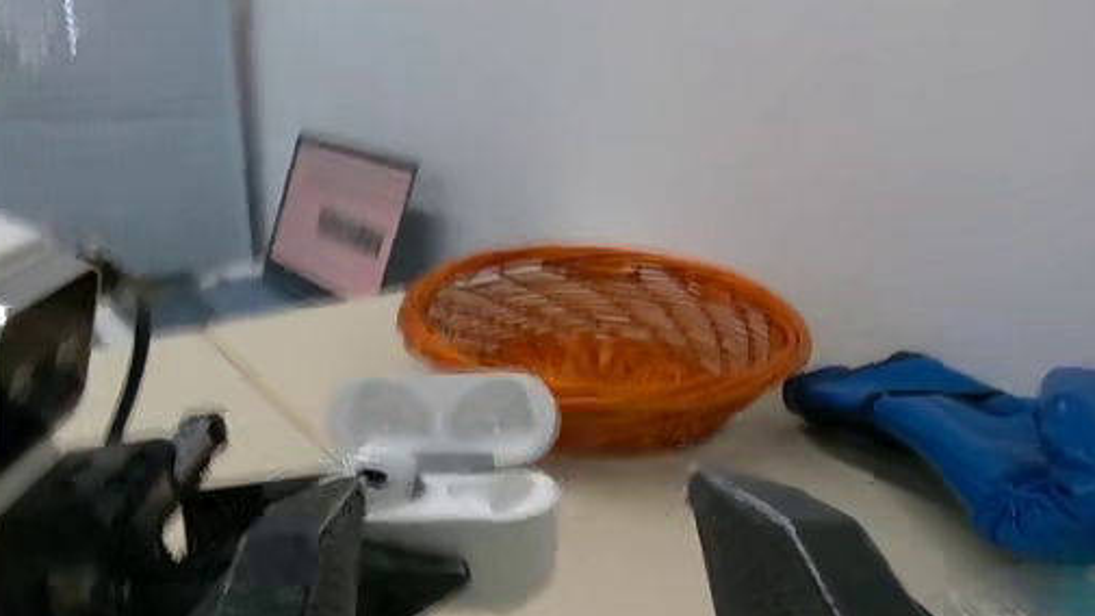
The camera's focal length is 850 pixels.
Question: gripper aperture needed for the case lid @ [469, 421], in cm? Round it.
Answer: Something like 2 centimeters.

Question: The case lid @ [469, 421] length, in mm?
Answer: close to 53 millimeters

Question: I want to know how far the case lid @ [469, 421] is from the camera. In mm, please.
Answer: Roughly 195 millimeters from the viewpoint.

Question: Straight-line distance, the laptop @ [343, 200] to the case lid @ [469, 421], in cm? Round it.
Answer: Close to 102 centimeters.

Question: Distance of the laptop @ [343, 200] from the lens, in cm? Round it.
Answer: The laptop @ [343, 200] sits about 116 centimeters away.

